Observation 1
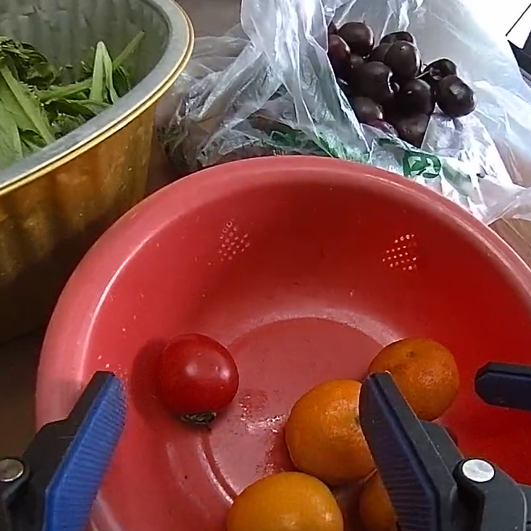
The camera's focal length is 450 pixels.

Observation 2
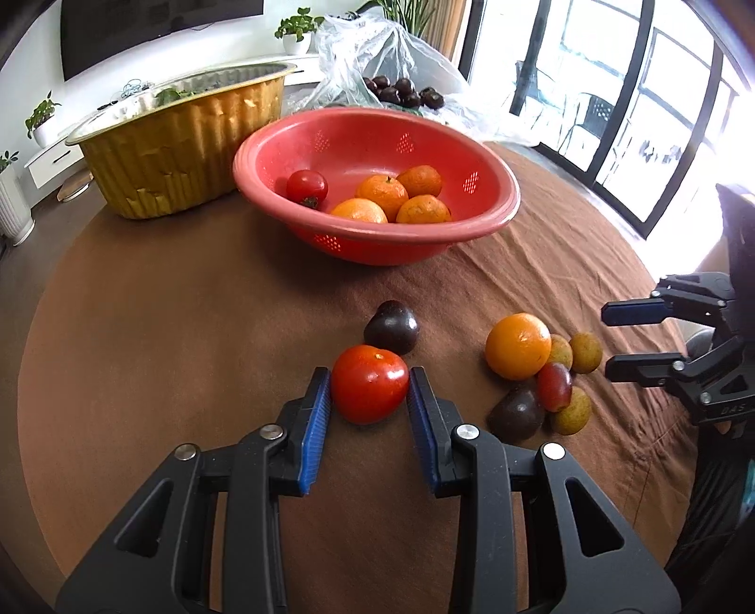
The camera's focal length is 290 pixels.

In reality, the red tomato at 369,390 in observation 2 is 0.030 metres wide.
